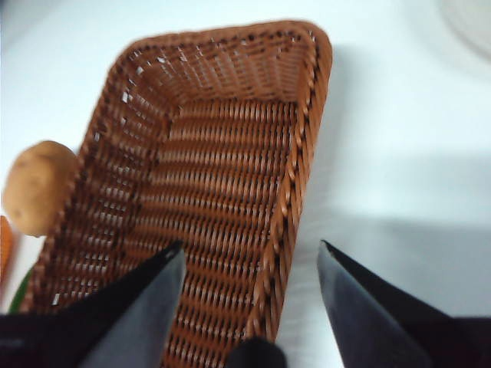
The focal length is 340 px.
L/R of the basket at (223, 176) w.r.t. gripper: left
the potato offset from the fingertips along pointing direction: 164mm
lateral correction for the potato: left by 178mm
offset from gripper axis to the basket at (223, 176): left by 23mm, down by 25mm
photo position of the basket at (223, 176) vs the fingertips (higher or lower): higher
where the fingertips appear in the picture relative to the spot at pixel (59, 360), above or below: above
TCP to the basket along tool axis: 159mm
